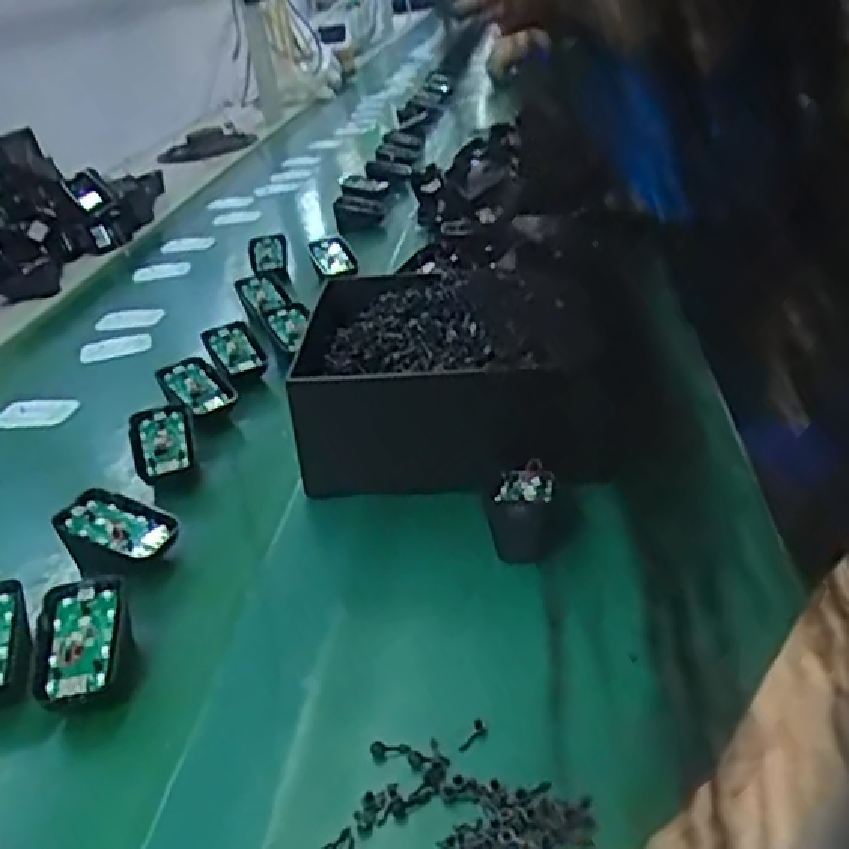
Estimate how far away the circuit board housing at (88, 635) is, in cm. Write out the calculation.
Edges: (82, 580), (82, 705)
Physical size ≈ 6.5 cm
Size in pixels = 705 − 580 = 125 px
Focal length ≈ 900 px
Depth = focal length × physical size ÷ size in pixels = 900 × 6.5 ÷ 125 = 46.8 cm
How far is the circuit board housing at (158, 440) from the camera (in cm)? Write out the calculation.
Edges: (152, 408), (152, 486)
Physical size ≈ 5.6 cm
Size in pixels = 486 − 408 = 78 px
Depth = focal length × physical size ÷ size in pixels = 900 × 5.6 ÷ 78 = 64.6 cm
